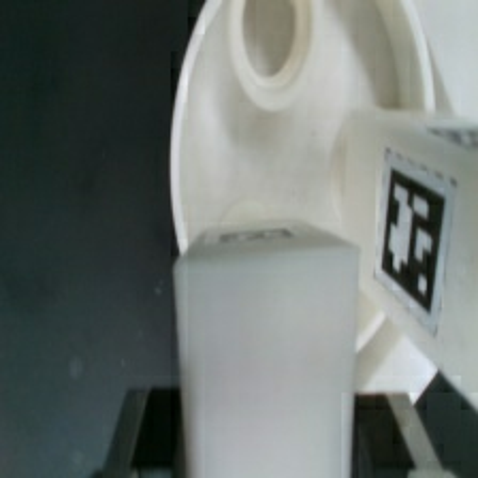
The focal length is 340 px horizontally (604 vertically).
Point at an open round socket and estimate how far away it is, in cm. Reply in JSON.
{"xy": [269, 48], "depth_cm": 13.6}
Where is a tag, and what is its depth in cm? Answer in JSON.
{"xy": [419, 214], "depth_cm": 9.8}
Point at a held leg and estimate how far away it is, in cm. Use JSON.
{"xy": [265, 342], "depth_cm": 7.3}
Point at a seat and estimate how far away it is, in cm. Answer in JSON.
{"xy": [235, 161], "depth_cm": 14.4}
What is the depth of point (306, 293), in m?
0.072
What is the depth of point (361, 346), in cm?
15.1
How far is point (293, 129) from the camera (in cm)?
14.4
